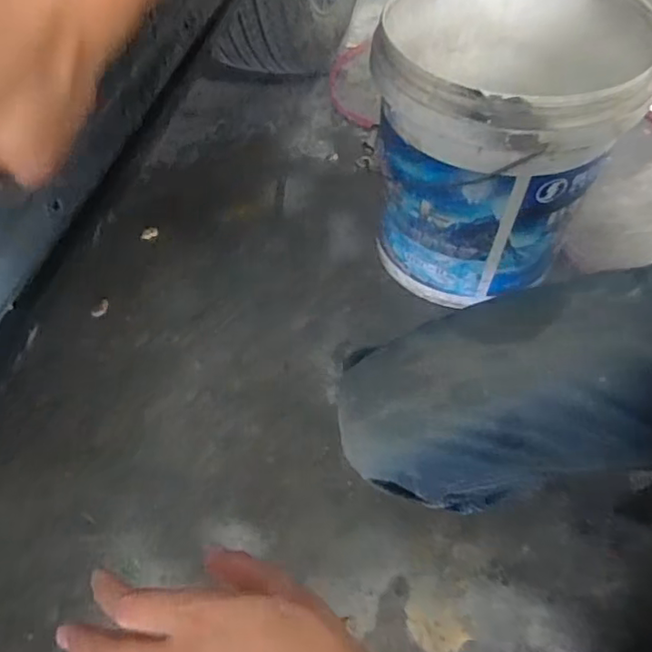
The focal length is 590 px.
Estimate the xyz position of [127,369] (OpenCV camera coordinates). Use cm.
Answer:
(-27.3, 5.8, 79.9)

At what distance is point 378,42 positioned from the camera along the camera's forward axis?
0.66m

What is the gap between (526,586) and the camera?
665 mm

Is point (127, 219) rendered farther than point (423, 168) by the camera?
Yes

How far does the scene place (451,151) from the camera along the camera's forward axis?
62.8cm

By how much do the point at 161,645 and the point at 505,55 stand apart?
828mm

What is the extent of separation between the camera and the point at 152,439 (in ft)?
2.46

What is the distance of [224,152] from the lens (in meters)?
1.06

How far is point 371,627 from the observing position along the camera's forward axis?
0.64 metres

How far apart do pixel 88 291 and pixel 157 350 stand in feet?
0.52

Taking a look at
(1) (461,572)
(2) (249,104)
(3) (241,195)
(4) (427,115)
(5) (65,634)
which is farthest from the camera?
(2) (249,104)

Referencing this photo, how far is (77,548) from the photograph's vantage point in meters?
0.67

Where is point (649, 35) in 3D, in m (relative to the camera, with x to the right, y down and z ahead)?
(0.388, -0.350, 0.710)

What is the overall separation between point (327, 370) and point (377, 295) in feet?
0.48

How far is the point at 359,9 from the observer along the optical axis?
1355 mm

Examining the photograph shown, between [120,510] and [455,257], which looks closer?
[120,510]

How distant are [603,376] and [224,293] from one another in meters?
0.57

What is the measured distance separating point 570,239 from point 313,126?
0.50 metres

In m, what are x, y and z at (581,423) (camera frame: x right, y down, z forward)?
(0.188, 0.071, 0.456)

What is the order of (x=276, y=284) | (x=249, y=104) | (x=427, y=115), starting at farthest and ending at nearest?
(x=249, y=104), (x=276, y=284), (x=427, y=115)

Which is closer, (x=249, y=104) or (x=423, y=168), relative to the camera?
(x=423, y=168)

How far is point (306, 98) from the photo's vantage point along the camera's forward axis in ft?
3.71

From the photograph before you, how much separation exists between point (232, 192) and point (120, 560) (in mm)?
624
